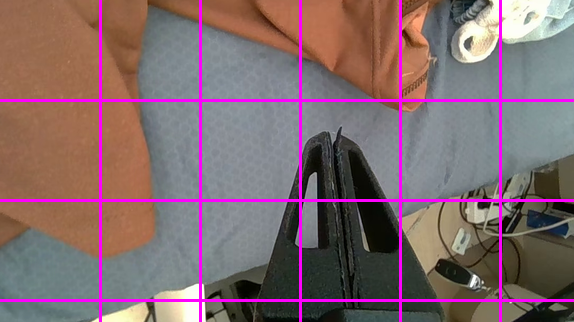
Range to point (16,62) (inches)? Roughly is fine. 7 inches.
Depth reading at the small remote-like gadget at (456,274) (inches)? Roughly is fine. I'd say 18 inches.
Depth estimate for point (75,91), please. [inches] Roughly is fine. That's 8 inches.
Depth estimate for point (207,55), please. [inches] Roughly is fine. 10 inches.
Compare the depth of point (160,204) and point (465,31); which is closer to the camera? Should be point (160,204).
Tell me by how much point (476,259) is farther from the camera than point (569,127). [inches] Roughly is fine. by 32 inches
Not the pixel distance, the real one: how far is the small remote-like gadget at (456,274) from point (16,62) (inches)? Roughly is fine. Straight line: 19 inches.
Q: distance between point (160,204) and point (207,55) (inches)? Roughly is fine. About 4 inches, straight-line.
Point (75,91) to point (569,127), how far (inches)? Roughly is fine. My estimate is 23 inches.
